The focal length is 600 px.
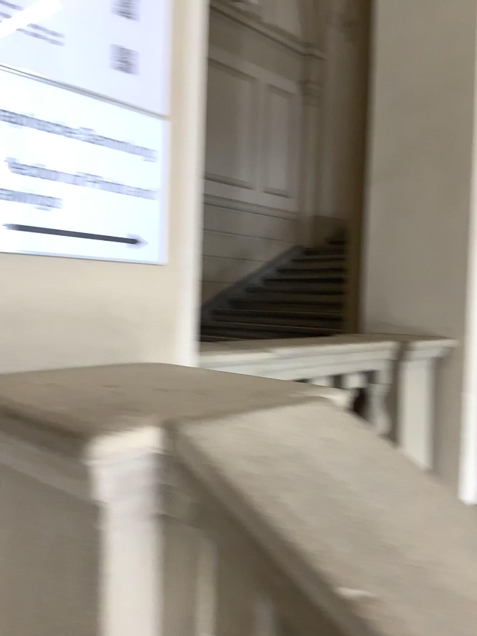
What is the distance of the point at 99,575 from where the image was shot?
76 cm

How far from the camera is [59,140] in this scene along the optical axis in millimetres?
1072

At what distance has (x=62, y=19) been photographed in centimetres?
101

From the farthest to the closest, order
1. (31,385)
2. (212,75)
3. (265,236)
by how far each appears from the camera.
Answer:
(265,236) > (212,75) > (31,385)

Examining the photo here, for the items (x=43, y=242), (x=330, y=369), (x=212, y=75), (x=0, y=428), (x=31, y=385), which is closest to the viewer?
(x=0, y=428)

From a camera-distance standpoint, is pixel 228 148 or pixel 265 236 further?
pixel 265 236

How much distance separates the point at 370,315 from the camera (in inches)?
120

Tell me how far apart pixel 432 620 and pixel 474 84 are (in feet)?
9.43

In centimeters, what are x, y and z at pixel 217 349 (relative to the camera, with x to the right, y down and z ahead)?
(-5, 8, 149)

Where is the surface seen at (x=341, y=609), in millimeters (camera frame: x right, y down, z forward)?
(88, 249, 523)

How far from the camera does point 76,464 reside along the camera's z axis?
0.66 metres

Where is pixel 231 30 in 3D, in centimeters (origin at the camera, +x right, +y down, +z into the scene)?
(-1, -62, 129)

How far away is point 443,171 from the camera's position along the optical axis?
2974mm

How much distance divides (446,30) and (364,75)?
1.41ft

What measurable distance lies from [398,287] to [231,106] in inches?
73.5

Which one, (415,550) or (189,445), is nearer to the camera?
(415,550)

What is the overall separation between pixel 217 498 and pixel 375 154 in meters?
2.68

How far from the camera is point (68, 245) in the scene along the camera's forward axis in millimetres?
1095

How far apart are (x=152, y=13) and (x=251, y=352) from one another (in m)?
0.87

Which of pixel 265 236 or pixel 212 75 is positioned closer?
pixel 212 75

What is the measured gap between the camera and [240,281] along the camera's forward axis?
1.36 meters

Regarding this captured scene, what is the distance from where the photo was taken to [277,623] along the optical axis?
0.69 meters

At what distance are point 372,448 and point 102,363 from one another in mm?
581
